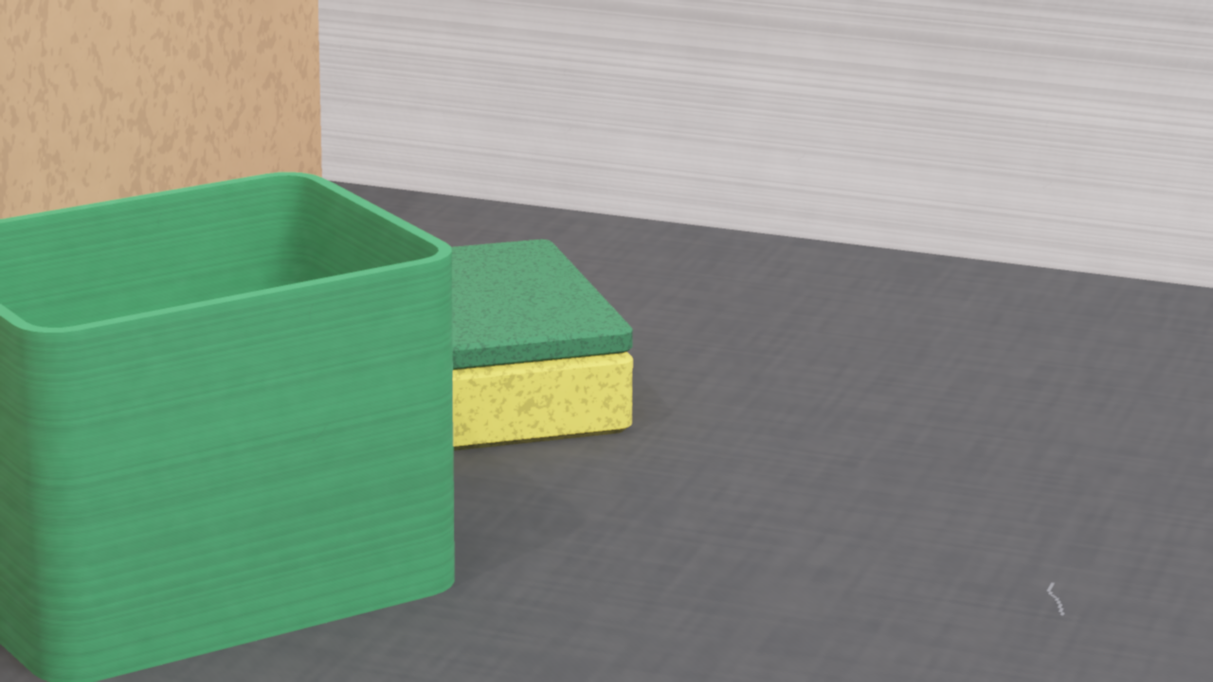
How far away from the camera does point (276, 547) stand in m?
0.62

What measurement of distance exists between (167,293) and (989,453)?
188mm

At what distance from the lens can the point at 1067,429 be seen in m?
0.73

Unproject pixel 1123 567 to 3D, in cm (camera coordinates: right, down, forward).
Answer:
(10.6, 4.7, 65.8)

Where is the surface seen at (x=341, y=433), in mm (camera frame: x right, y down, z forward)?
(-51, 18, 618)

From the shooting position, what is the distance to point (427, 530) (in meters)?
0.64

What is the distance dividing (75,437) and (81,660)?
1.77 inches

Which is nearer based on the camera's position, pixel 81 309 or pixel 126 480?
pixel 126 480

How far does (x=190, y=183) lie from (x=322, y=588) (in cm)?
18.4

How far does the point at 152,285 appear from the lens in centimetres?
66.1

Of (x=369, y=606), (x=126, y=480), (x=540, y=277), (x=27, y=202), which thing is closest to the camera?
(x=126, y=480)

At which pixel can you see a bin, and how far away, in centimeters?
[218, 421], 60.2 centimeters

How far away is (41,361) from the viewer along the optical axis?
22.86 inches

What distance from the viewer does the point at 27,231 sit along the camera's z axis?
2.106 ft

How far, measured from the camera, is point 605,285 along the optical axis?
821 millimetres

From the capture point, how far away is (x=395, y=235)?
2.102 feet

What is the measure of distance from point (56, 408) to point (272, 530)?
54 millimetres

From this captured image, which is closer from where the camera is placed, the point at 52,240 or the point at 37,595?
the point at 37,595
